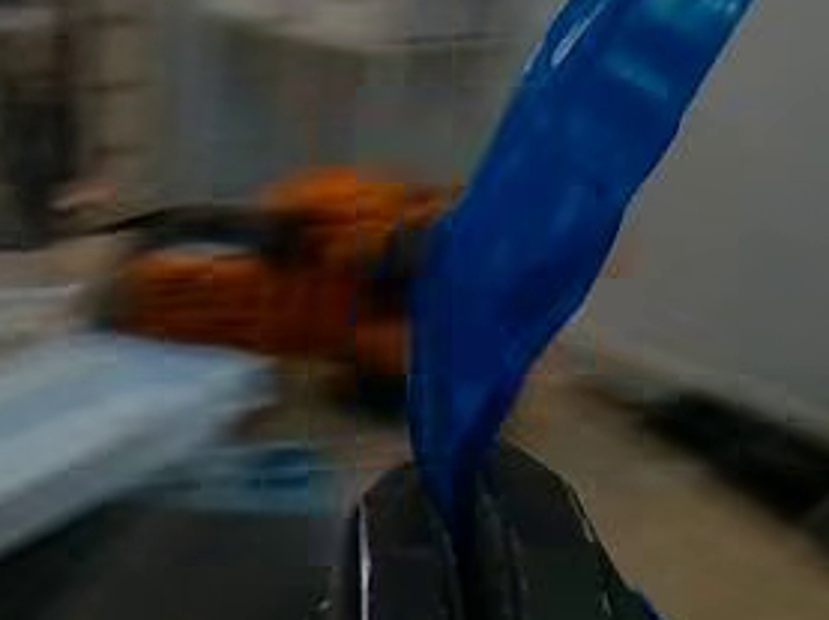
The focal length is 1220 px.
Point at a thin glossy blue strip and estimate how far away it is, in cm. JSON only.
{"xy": [552, 196], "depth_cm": 8.7}
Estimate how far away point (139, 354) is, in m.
0.512
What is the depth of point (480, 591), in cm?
8.6
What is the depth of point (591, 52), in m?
0.088
